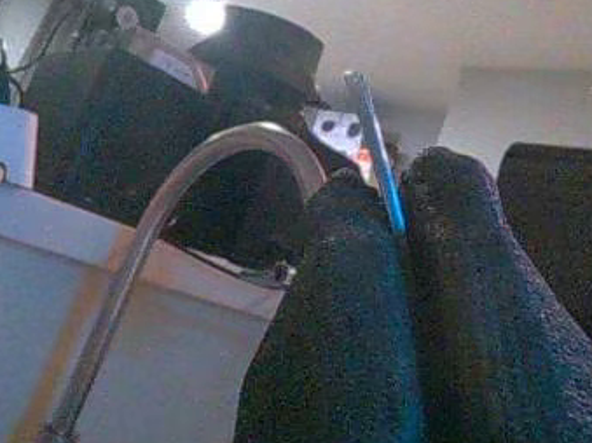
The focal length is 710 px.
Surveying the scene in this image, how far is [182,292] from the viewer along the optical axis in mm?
587

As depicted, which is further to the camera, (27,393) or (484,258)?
(27,393)

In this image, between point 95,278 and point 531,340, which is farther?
point 95,278

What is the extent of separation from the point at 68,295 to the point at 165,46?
25.6 cm

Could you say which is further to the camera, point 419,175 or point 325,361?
point 419,175

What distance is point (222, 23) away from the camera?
773 millimetres

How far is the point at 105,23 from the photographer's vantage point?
2.295 ft

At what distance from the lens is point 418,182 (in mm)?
90

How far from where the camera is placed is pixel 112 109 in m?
0.62

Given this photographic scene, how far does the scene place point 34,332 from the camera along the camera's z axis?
0.53 metres

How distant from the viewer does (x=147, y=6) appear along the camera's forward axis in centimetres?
75.9

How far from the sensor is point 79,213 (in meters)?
0.51

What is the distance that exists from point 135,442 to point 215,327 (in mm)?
112

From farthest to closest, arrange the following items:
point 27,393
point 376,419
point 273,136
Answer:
point 27,393, point 273,136, point 376,419

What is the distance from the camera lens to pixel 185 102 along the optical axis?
0.66 m

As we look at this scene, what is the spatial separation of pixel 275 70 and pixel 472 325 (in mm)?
712

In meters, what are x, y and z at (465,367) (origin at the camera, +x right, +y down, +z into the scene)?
(0.015, 0.013, 0.063)

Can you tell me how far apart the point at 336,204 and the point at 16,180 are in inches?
16.11

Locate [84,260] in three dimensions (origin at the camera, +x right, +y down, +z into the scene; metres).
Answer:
(-0.151, 0.028, 0.522)

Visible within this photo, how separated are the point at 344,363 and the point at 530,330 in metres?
0.02

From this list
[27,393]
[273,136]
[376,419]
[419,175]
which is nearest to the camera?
[376,419]

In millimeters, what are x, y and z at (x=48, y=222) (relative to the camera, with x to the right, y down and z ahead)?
(-170, 0, 496)
